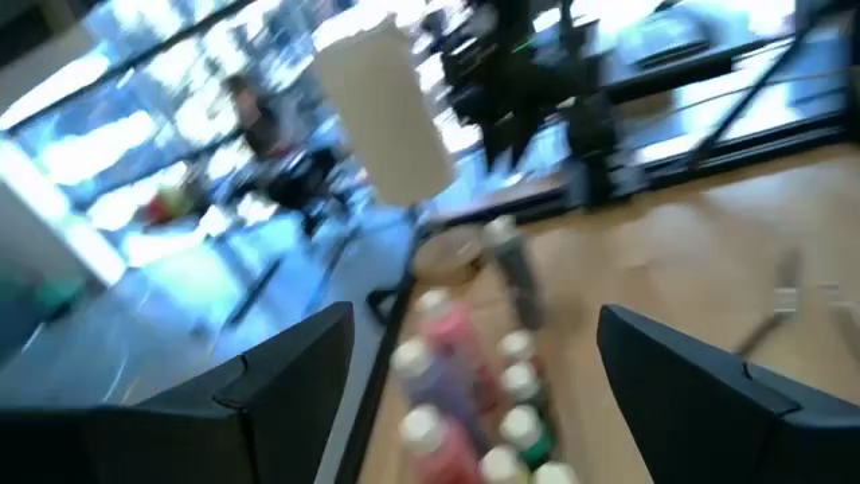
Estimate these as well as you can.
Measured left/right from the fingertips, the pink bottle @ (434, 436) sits 1.0 centimeters to the left.
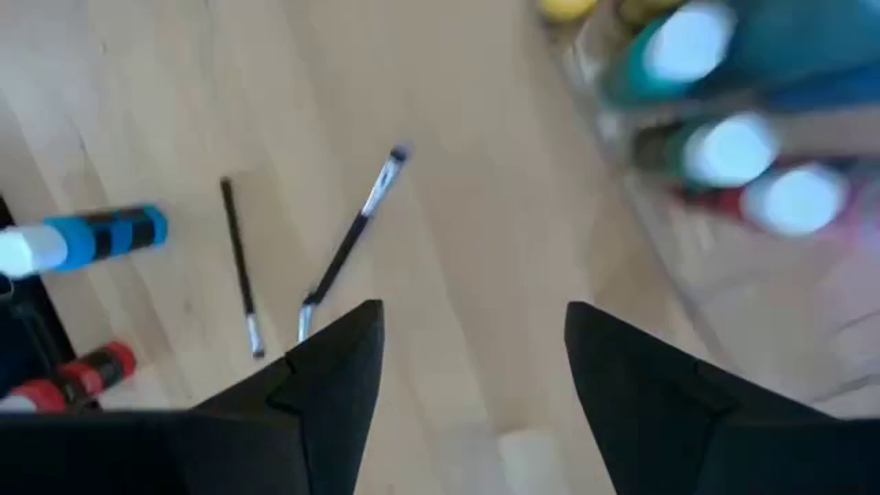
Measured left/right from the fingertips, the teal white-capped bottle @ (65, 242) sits 23.3 centimeters to the left.
